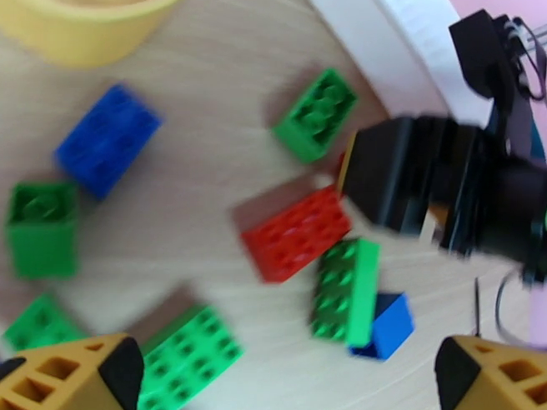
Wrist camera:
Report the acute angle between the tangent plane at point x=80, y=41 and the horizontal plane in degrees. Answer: 80 degrees
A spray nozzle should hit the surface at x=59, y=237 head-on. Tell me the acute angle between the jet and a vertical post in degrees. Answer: 41 degrees
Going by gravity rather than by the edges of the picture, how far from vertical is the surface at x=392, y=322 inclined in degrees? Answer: 90 degrees
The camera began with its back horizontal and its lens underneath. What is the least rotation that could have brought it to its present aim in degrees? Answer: 34 degrees
